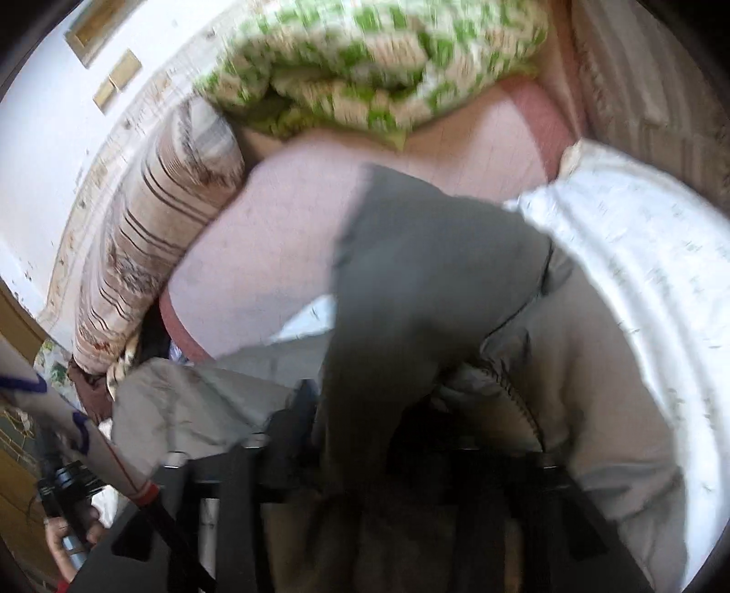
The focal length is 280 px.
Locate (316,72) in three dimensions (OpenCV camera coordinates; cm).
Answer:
(-5.3, -28.8, 24.2)

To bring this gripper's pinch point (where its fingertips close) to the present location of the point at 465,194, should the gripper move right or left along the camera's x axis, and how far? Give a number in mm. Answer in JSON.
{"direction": "right", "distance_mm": 130}

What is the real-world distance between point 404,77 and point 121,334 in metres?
0.714

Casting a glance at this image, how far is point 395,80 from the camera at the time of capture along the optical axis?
0.686ft

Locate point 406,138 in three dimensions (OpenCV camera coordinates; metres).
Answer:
(0.054, -0.211, 0.292)

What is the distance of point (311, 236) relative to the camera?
0.350 meters

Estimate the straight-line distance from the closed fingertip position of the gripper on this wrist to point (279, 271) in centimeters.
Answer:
28.7

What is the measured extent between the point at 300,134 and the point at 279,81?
0.326 ft

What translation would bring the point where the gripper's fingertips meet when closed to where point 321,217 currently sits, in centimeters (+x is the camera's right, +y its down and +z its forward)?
(-5.1, -15.7, 21.2)

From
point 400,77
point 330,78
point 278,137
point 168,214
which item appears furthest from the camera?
point 278,137

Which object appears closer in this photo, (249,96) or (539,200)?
(539,200)

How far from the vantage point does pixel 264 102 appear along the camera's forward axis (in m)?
0.362

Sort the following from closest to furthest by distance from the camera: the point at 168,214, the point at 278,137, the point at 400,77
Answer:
the point at 400,77 < the point at 168,214 < the point at 278,137

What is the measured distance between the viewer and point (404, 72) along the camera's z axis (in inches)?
7.60

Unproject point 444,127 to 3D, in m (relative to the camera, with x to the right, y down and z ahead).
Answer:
(0.102, -0.228, 0.281)

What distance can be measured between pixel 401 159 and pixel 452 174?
65mm

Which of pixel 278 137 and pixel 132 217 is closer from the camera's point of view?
pixel 132 217

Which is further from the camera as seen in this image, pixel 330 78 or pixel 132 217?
pixel 132 217

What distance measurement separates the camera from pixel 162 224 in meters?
0.342

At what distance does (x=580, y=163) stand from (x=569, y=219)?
0.138 metres

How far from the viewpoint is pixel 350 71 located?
209 mm

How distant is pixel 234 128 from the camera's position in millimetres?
424

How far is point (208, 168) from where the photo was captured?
1.031 feet

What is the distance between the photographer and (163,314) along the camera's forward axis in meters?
0.454

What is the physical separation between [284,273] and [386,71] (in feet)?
0.936

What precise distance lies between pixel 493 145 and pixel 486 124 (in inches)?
1.15
